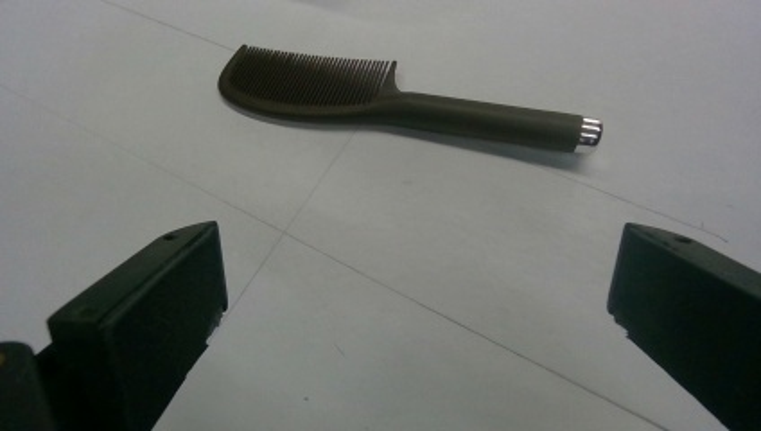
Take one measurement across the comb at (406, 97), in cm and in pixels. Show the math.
Physical span ≈ 21.5 cm
Opposite edges: (221, 76), (597, 120)
Span in pixels = √((597 - 221)² + (120 - 76)²) = 379 px
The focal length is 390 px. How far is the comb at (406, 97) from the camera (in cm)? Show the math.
Distance from the camera = focal length × physical span / span in pixels = 390 × 21.5 / 379 = 22.1 cm
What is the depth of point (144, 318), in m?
0.06
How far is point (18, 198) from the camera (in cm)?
21.5
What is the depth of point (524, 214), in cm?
19.3
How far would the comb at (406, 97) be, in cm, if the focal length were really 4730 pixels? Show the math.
Distance from the camera = focal length × physical span / span in pixels = 4730 × 21.5 / 379 = 268.3 cm
